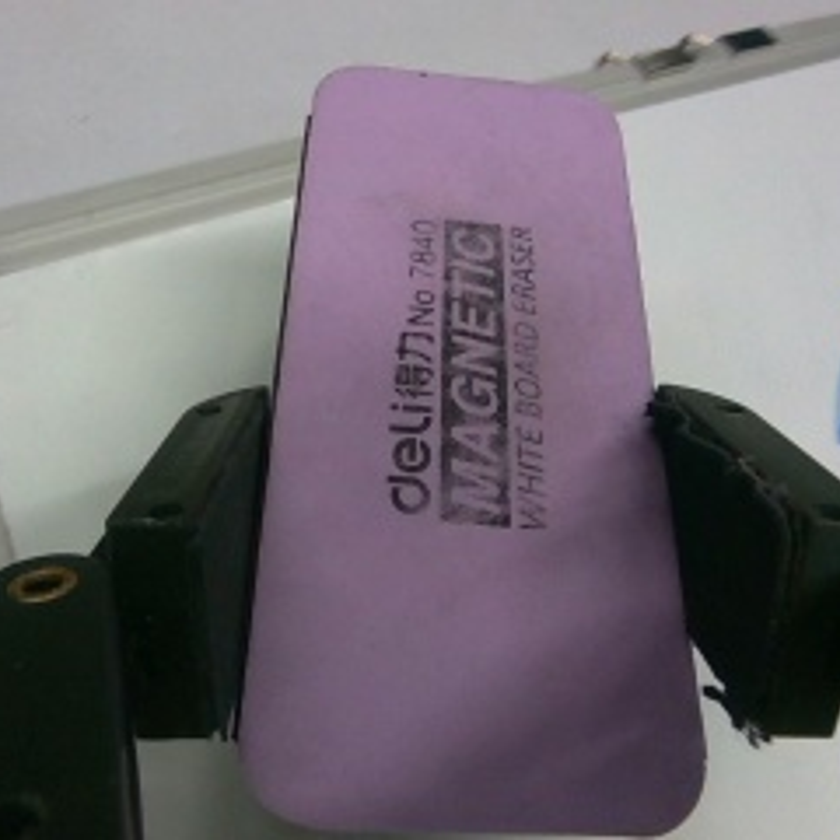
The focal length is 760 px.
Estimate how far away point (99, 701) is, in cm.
5.2
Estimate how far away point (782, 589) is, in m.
0.066
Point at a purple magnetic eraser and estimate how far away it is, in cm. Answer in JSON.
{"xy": [474, 687], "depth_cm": 7.4}
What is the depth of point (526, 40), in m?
0.236
